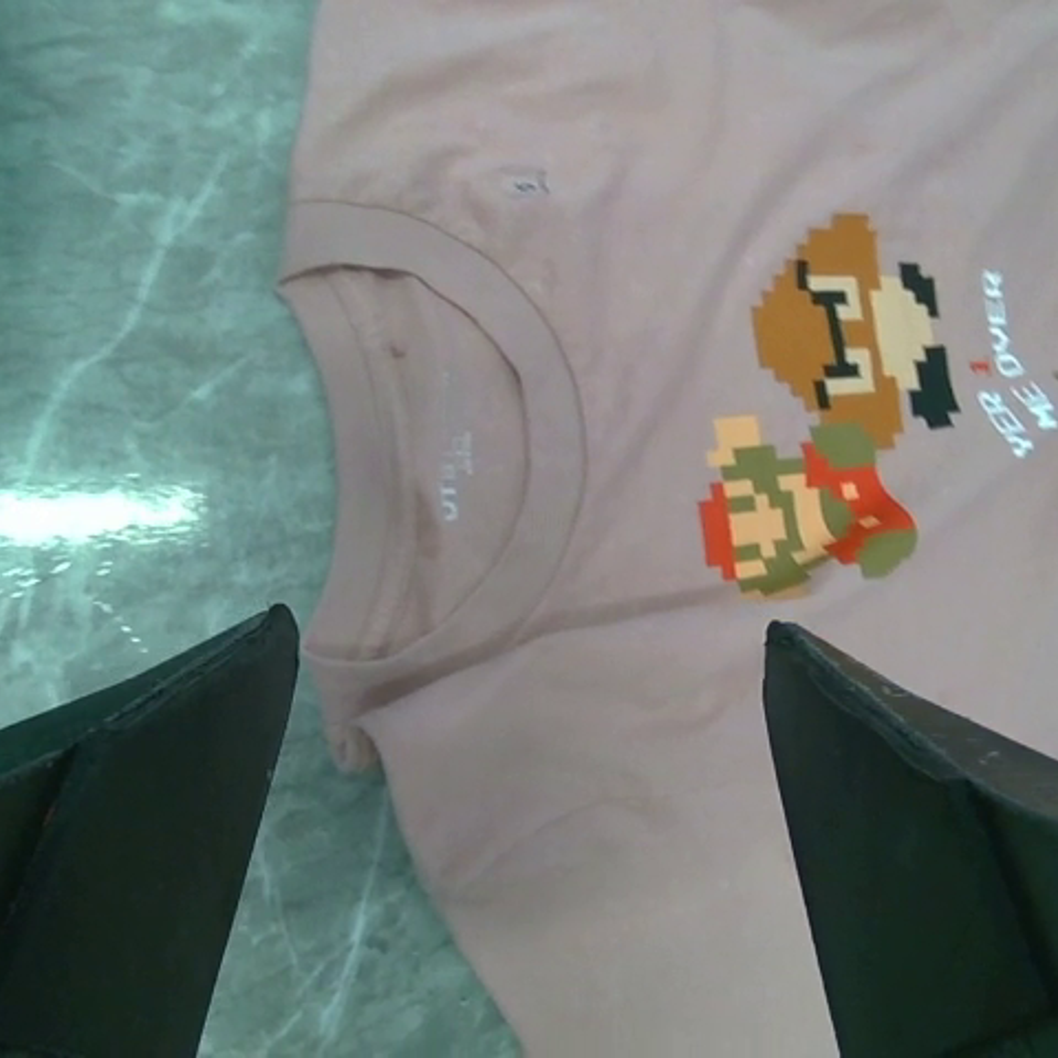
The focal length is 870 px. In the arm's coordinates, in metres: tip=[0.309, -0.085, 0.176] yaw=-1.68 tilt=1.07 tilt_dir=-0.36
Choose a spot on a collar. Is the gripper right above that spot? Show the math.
Collar: at (446, 474)
Going straight down, the gripper lands at: (352, 643)
Offset right in the picture ≈ 0.030 m
Offset up in the picture ≈ 0.062 m
Picture right, in the arm's axes = (cos(yaw), sin(yaw)) = (cos(-1.68), sin(-1.68)) = (-0.109, -0.994)
Picture up, in the arm's axes = (-sin(yaw), cos(yaw)) = (0.994, -0.109)
Move = offset right · picture right + offset up · picture up = 0.030 · (-0.109, -0.994) + 0.062 · (0.994, -0.109) = (0.058, -0.037) m
Target = tip + move = (0.309, -0.085) + (0.058, -0.037) = (0.367, -0.122) m
Distance to move = √(0.058² + (-0.037)²) = 0.069 m
Lined up (within 0.02 m)? 0.069 ≥ 0.02, so no
